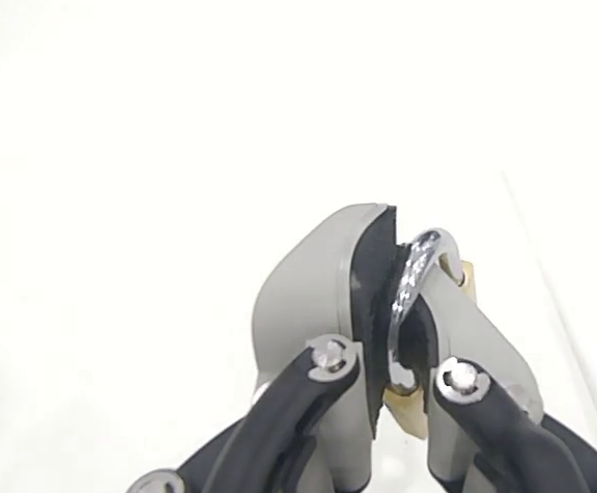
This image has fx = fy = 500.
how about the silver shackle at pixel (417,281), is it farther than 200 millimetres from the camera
No.

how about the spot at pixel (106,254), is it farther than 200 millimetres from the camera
Yes.

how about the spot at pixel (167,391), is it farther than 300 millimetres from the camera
No.

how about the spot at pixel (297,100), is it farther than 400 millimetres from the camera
No.

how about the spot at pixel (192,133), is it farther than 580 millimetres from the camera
No.

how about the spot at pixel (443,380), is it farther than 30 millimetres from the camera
Yes.

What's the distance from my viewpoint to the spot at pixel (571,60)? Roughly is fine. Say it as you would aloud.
Three hundred six millimetres.

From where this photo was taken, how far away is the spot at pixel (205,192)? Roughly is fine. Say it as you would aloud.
Two hundred seventy-eight millimetres.

